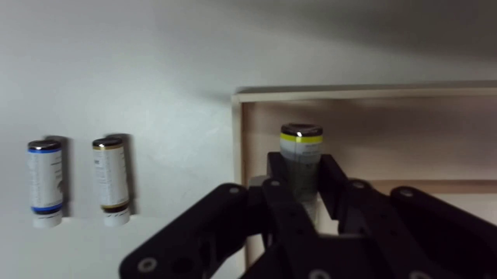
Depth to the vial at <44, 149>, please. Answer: About 244mm
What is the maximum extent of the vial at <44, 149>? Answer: About 81mm
